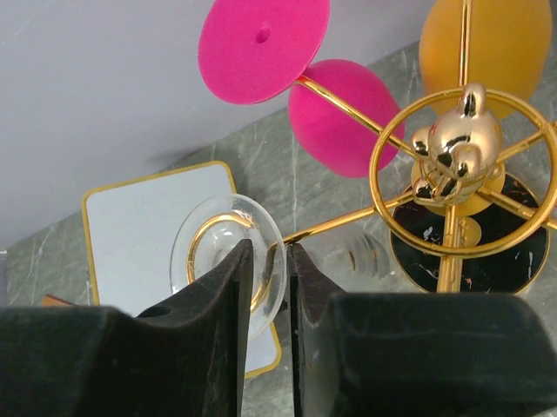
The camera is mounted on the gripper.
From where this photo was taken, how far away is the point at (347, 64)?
roughly 23.0 cm
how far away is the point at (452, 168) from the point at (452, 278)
roughly 5.3 cm
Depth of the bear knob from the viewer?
roughly 9.8 cm
